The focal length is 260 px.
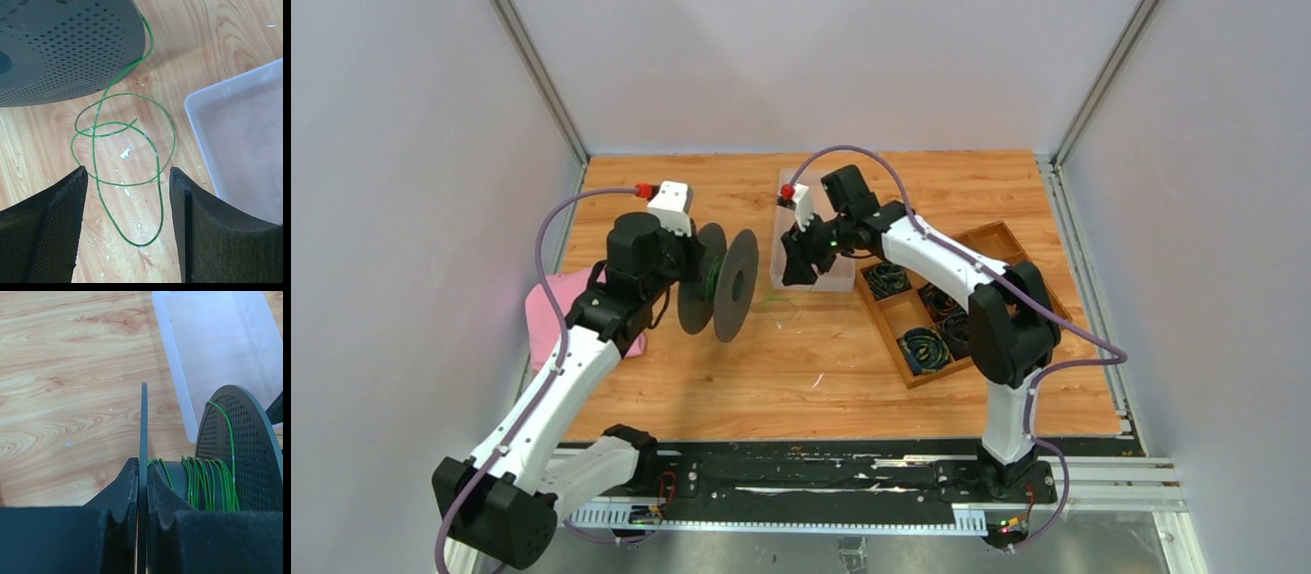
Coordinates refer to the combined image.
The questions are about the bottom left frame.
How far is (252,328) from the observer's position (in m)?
0.457

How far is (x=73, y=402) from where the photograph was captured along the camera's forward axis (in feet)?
1.315

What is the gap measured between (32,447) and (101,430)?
0.338 feet

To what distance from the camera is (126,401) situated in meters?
0.407

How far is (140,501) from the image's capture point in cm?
10.2

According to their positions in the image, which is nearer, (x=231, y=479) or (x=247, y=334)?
(x=231, y=479)

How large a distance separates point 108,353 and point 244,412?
1.058ft

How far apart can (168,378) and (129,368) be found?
0.220ft

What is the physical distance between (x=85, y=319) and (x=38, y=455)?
0.248 meters

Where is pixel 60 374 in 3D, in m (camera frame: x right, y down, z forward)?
(-0.130, -0.093, 0.413)

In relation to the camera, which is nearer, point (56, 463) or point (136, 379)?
point (56, 463)

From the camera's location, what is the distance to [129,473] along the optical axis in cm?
11.9

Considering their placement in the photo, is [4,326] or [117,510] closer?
[117,510]

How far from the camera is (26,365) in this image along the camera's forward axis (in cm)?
41.5

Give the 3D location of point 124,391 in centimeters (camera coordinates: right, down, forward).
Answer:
(-2.8, -6.6, 41.2)

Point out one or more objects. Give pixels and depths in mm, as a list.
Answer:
- black spool [243,462]: 151 mm

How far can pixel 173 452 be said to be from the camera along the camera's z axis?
387 mm

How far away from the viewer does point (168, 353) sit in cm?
41.4
